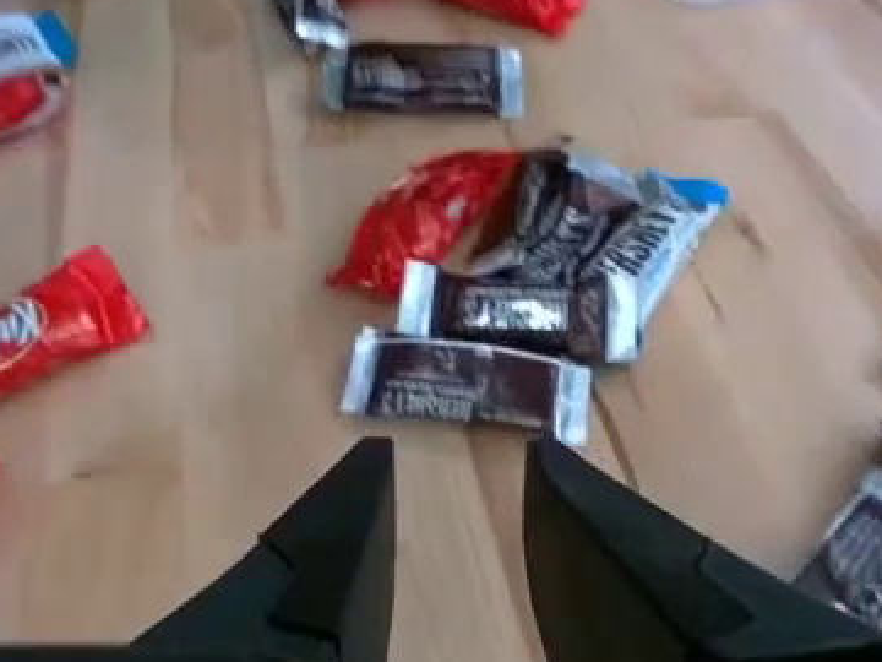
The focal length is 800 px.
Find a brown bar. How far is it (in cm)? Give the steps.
Position in the image: (469, 386)
Edges: (347, 369), (588, 403)
Apparent span = √((588 − 347)² + (403 − 369)²) = 243 px
True span ≈ 7.6 cm
Depth = focal length × true span / apparent span = 800 × 7.6 / 243 = 25.0 cm
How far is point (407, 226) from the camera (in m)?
0.284
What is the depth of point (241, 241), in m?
0.304
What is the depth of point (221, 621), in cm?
6.1
